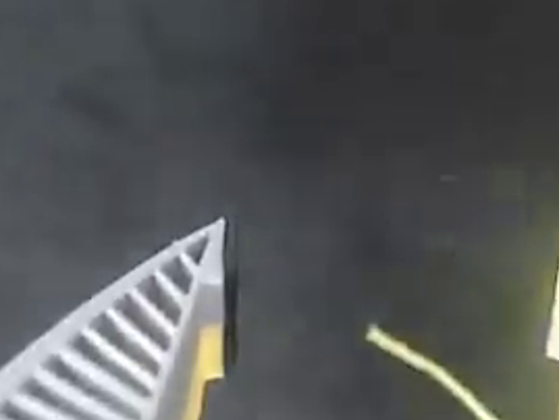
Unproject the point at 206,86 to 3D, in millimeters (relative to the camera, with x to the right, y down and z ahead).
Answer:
(-11, -19, 147)

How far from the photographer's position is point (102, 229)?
15.5 centimetres

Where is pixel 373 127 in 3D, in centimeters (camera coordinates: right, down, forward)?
(1.4, -1.3, 14.5)

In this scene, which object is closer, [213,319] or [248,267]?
[213,319]

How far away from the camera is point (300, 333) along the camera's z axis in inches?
6.10

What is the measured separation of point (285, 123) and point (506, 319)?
0.05 meters

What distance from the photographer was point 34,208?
0.16 m

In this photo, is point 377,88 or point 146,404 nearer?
point 146,404

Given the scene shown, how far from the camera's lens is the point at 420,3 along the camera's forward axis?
139mm

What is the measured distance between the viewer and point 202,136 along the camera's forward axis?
0.15 metres

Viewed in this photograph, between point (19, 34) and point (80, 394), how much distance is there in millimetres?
71

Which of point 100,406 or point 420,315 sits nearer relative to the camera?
point 100,406

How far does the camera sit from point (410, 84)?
142mm

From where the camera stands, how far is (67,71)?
5.88 inches

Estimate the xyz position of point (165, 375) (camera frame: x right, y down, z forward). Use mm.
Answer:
(-12, 17, 102)

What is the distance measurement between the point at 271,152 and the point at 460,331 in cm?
4.1

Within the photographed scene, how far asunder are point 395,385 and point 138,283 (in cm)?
5.7

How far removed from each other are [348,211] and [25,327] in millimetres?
57

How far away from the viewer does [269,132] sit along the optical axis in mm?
147

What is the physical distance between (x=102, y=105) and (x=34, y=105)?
11 mm

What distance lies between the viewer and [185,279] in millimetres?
117
